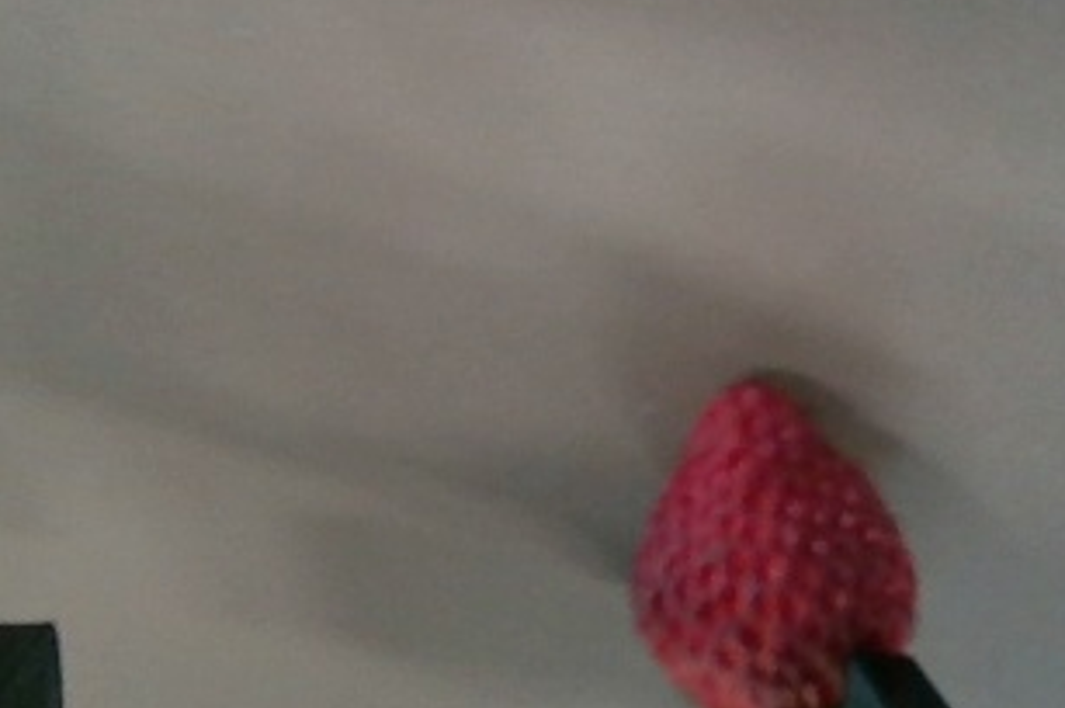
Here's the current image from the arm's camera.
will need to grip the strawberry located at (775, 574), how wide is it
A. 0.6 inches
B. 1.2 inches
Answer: B
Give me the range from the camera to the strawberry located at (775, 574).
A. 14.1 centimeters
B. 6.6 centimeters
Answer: A
